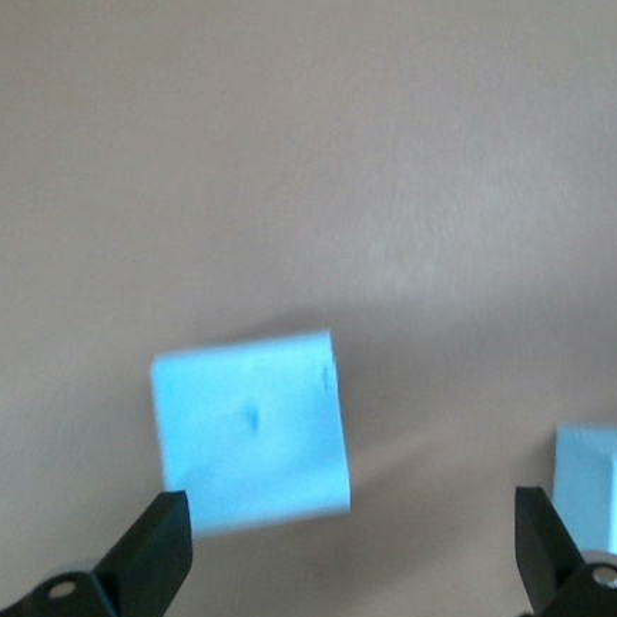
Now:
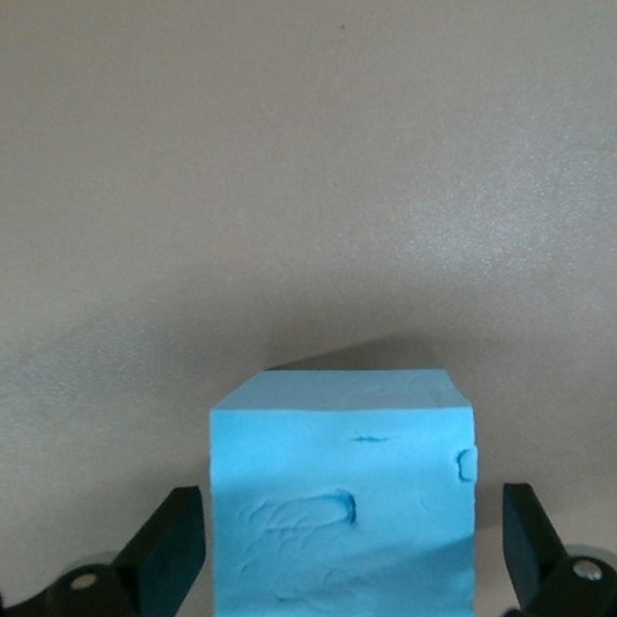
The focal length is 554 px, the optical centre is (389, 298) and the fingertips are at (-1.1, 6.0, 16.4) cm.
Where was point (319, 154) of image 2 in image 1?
[218, 185]
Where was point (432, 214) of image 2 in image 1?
[307, 219]
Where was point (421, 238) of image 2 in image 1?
[301, 239]
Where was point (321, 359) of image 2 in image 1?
[236, 336]
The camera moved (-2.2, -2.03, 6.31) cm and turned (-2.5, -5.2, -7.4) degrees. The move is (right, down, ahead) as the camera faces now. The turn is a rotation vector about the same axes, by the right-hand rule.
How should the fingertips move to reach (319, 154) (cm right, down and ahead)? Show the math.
Same point in image 1: (218, 185)
Lens distortion: small
Without the rotation = (218, 185) rotated by (2.5, 5.2, 7.4) degrees = (287, 145)
Disparity in x = 287 - 319 = -32 px
Pixels from centre = 287 - 389 = -102 px
Depth = (focal length · move right - pixels from centre · move ahead) / disparity = (554 · (-2.2) - (-102) · 6.31) / (-32) = (-1218.8 - (-643.62)) / (-32) = -575.18 / (-32) = 18.0 cm
Right of the camera = (x - centre x) · depth / focal length = (319 - 389) · 18.0 / 554 = -2.3 cm
Down from the camera = (y - centre y) · depth / focal length = (154 - 298) · 18.0 / 554 = -4.7 cm
From the fingertips = (right, down, depth) - fingertips = (-2.3, -4.7, 18.0) - (-1.1, 6.0, 16.4) = (-1.2, -10.7, 1.6) cm
Would closing now pinch that exact spot? no
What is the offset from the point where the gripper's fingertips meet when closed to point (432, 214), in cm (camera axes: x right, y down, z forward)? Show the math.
Same point in image 1: (307, 219)
Lens distortion: small
Without the rotation = (307, 219) rotated by (2.5, 5.2, 7.4) degrees = (370, 188)
Disparity in x = 370 - 432 = -62 px
Pixels from centre = 370 - 389 = -19 px
Depth = (focal length · move right - pixels from centre · move ahead) / disparity = (554 · (-2.2) - (-19) · 6.31) / (-62) = (-1218.8 - (-119.89)) / (-62) = -1098.91 / (-62) = 17.7 cm
Right of the camera = (x - centre x) · depth / focal length = (432 - 389) · 17.7 / 554 = 1.4 cm
Down from the camera = (y - centre y) · depth / focal length = (214 - 298) · 17.7 / 554 = -2.7 cm
From the fingertips = (right, down, depth) - fingertips = (1.4, -2.7, 17.7) - (-1.1, 6.0, 16.4) = (2.5, -8.7, 1.3) cm
Would closing now pinch that exact spot? no
